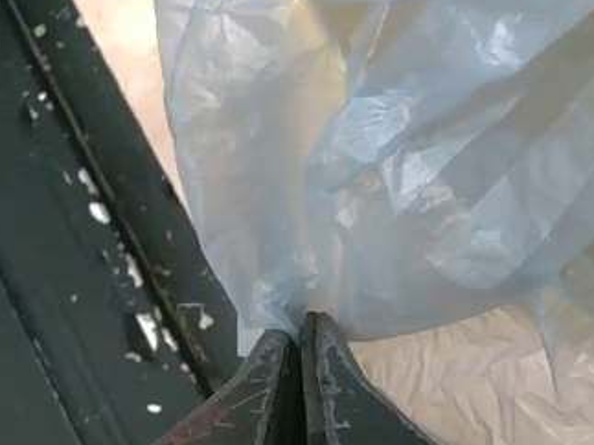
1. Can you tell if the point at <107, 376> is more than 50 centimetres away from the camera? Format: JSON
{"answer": false}
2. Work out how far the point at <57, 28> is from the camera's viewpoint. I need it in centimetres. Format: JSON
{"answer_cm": 39.3}
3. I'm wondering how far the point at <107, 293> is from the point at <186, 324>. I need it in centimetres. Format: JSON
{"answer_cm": 4.0}
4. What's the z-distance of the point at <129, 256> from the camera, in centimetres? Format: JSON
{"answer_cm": 37.7}
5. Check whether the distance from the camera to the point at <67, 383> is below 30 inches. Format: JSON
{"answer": true}
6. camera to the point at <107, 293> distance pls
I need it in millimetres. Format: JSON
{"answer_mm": 377}
